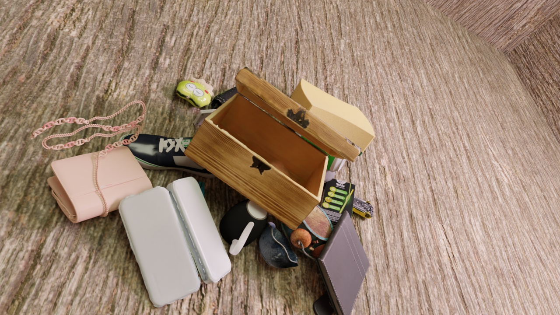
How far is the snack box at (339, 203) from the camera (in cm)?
106.1
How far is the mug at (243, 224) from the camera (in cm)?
83.6
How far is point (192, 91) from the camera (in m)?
1.016
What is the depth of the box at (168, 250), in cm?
74.7
